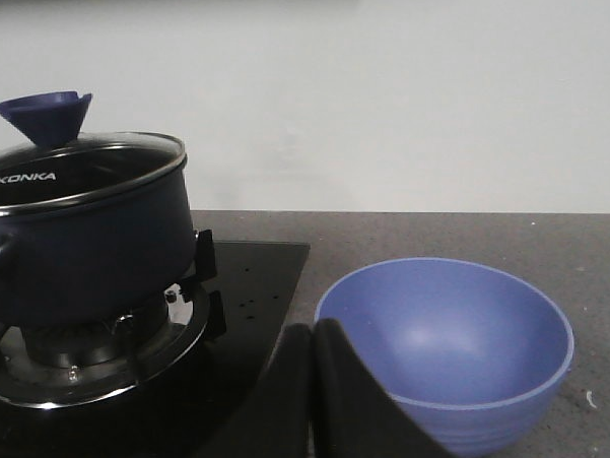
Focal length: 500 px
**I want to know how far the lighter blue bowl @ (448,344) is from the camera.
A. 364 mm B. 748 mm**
A

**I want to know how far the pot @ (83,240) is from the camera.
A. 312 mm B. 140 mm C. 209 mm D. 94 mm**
A

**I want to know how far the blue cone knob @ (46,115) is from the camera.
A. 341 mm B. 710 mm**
A

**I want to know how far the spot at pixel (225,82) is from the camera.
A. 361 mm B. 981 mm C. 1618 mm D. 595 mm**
D

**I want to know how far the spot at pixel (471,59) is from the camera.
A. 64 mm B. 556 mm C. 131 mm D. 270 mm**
B

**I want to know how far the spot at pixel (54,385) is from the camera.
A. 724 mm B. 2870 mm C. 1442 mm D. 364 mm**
D

